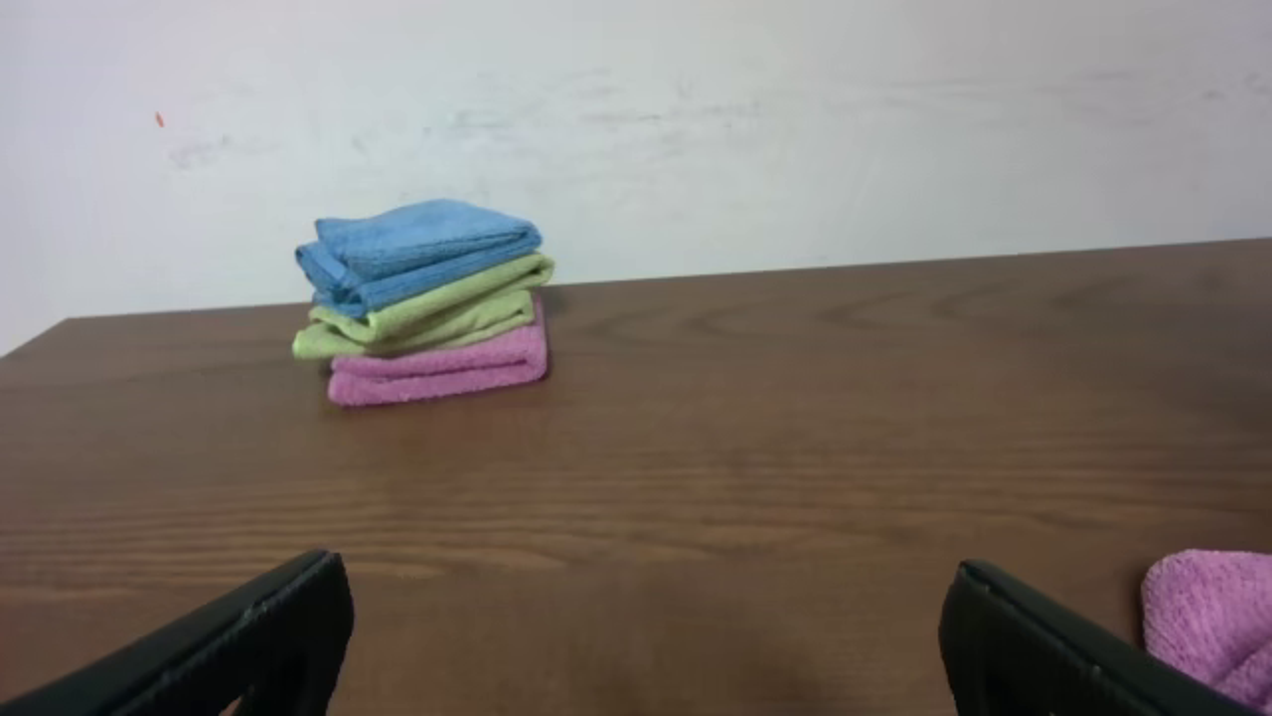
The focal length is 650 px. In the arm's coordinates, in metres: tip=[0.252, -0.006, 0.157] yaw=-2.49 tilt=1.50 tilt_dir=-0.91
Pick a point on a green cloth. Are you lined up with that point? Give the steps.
Green cloth: pixel (479, 307)
Spot straight below the gripper: below the image
Error right in the image ≈ -0.131 m
Error up in the image ≈ 0.371 m
Image right, in the arm's axes = (cos(yaw), sin(yaw)) = (cos(-2.49), sin(-2.49)) = (-0.795, -0.606)
Image up, in the arm's axes = (-sin(yaw), cos(yaw)) = (0.606, -0.795)
Move = error right × image right + error up × image up = -0.131 × (-0.795, -0.606) + 0.371 × (0.606, -0.795) = (0.329, -0.216) m
New position = tip + move = (0.252, -0.006) + (0.329, -0.216) = (0.581, -0.222) m
Length of the move = √(0.329² + (-0.216)²) = 0.394 m
Lined up (within 0.02 m)? 0.394 ≥ 0.02, so no
